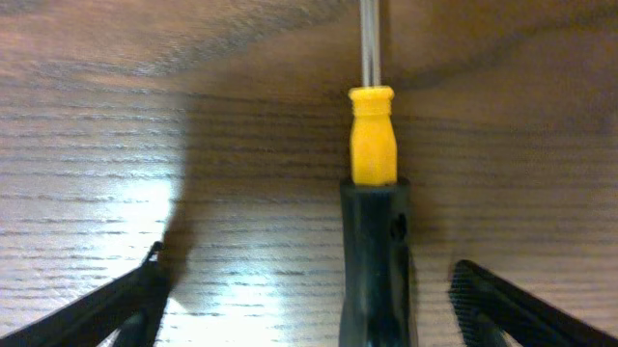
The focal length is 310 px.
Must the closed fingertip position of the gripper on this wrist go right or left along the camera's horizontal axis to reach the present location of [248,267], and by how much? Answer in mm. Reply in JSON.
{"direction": "left", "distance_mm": 17}

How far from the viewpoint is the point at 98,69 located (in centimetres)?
8.0

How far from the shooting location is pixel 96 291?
2.79 inches

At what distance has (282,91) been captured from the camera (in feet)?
0.272

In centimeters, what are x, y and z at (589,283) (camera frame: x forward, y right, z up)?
(10.0, 9.1, -3.6)

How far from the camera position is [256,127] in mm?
85

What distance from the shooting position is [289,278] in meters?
0.097

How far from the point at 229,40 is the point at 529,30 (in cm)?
7.8

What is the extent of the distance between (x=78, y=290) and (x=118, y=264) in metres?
0.016

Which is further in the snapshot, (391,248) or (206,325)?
(206,325)

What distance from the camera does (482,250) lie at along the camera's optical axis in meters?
0.096

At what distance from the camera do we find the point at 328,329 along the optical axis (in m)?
0.102

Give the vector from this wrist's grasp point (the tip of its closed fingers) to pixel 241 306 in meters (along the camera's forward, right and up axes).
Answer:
(0.004, -0.020, -0.008)

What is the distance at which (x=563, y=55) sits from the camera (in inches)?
3.24

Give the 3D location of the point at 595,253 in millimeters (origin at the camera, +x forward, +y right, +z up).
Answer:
(97, 91, -26)

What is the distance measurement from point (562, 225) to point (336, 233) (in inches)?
2.73

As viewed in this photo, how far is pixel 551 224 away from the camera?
0.095m

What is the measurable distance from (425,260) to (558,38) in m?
0.071

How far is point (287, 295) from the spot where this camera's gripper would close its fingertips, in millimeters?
8

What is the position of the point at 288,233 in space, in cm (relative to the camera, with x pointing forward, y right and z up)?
(9.3, -0.5, -1.8)
